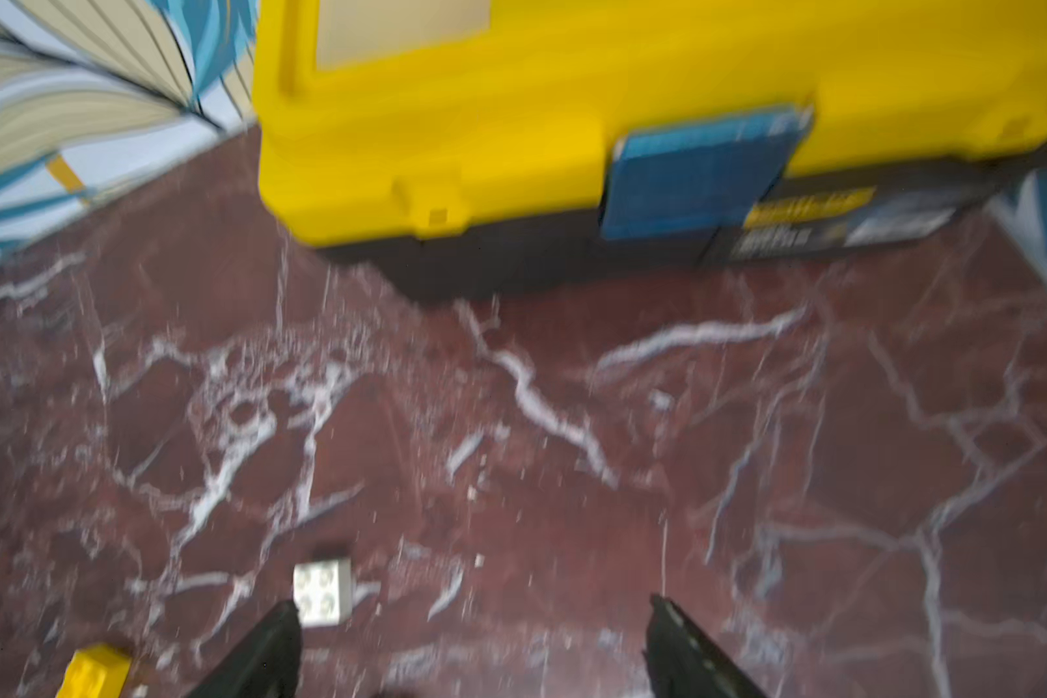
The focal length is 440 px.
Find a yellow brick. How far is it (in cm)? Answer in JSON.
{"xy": [98, 668], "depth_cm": 31.0}
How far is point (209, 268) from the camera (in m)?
0.388
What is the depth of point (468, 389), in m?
0.315
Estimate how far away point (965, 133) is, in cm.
15.5
